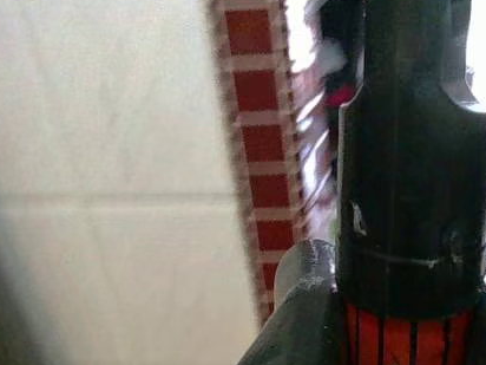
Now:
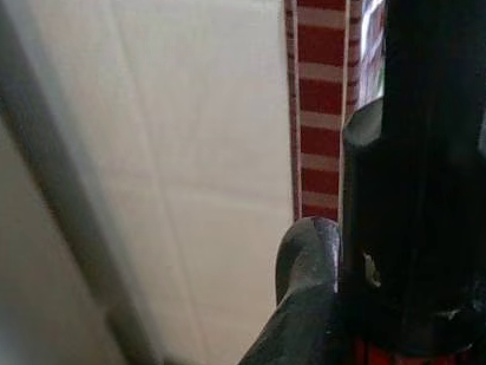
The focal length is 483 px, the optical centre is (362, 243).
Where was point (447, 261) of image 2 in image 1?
on the gripper
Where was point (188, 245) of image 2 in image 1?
out of view
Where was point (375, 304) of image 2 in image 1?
on the gripper
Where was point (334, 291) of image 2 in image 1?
on the gripper
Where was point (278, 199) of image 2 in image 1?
hidden
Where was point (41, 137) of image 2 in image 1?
[15, 342]
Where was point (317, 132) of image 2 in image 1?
hidden
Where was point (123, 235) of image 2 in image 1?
out of view
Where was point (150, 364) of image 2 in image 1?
out of view
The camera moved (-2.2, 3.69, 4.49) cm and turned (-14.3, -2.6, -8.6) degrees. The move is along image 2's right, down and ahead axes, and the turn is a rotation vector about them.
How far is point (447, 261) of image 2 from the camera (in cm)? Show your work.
Same point in image 1: it moves with the camera, so can't triangulate
Depth ≈ 6.1 cm
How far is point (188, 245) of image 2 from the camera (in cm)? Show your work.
Same point in image 1: out of view, so can't triangulate
Depth ≈ 69.8 cm
